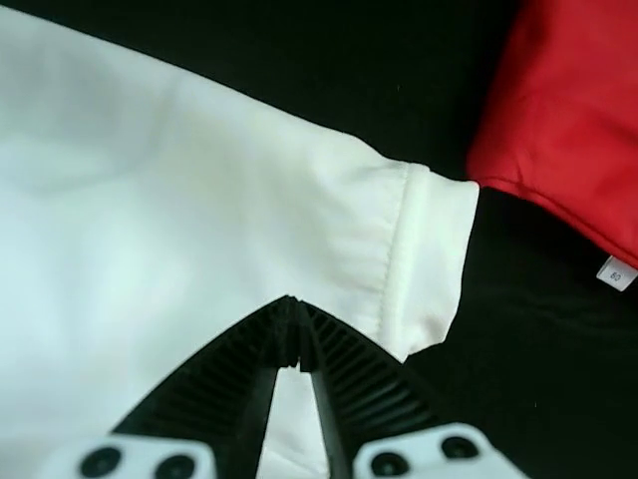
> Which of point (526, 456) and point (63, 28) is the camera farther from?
point (526, 456)
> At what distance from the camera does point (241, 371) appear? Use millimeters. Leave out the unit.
96
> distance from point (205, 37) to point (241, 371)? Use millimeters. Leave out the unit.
142
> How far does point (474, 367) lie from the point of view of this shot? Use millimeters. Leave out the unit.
200
